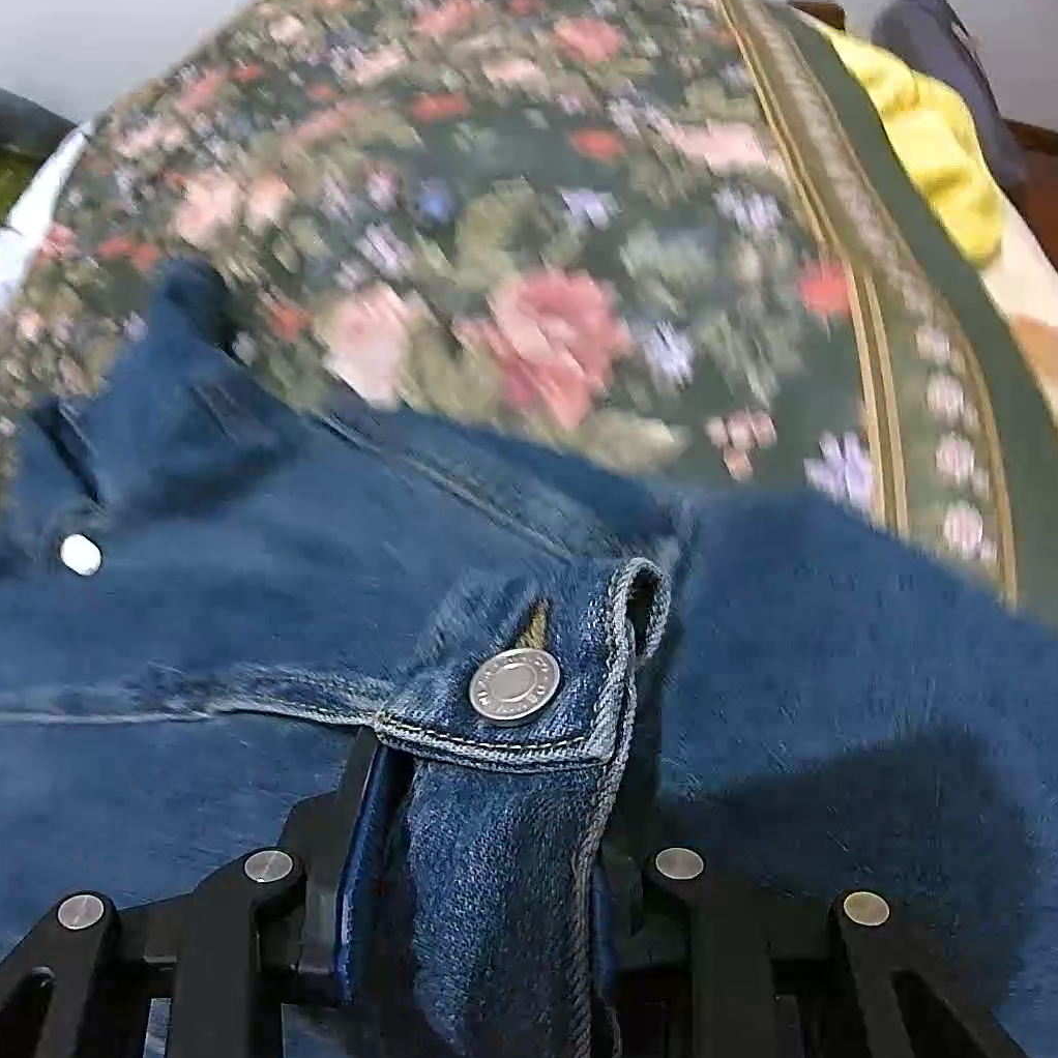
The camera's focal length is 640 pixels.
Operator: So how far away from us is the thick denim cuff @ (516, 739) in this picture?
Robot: About 10.2 centimeters
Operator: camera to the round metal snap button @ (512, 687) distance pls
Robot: About 11.0 centimeters
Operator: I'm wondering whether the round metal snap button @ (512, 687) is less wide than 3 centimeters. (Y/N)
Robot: Y
